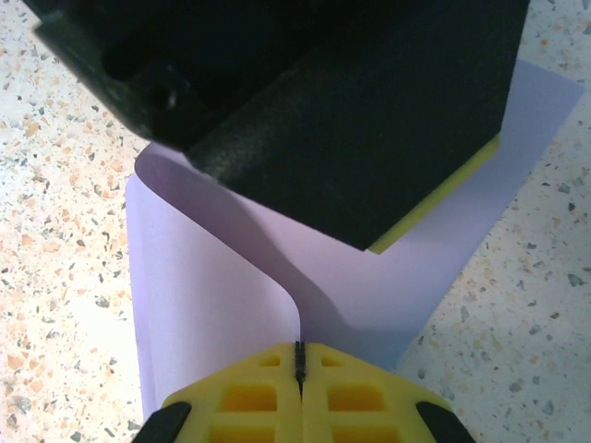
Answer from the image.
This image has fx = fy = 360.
Depth to the paper seen at [203, 305], please. Answer in centimeters. Number only. -> 10.6
Which is further off, the point at [466, 122] or the point at [186, 270]? -> point at [186, 270]
Along the viewing direction, how far away is the point at [42, 277] (centimeters)? Number only. -> 11.5
What is the depth value of the point at [88, 215] (centimeters)? Number only. -> 11.7
How far is the point at [16, 253] from me, looking through this camera (centimeters)? Number only. -> 11.7
If I'm looking through this camera, how far away is the point at [190, 216] (centimeters)? Number only. -> 11.4
